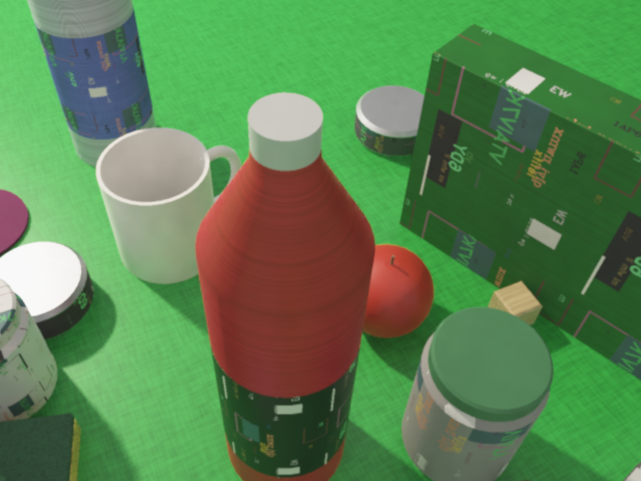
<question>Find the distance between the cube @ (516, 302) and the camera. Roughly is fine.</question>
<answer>Approx. 558 millimeters</answer>
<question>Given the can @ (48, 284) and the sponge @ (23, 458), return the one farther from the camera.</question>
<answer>The can</answer>
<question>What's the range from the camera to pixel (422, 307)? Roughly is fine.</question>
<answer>Approx. 525 millimeters</answer>
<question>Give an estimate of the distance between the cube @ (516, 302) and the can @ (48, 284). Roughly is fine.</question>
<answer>Approx. 387 millimeters</answer>
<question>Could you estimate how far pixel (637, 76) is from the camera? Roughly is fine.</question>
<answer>Approx. 817 millimeters</answer>
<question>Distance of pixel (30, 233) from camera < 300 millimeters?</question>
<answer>Nope</answer>
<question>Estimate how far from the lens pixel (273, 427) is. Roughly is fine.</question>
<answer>Approx. 386 millimeters</answer>
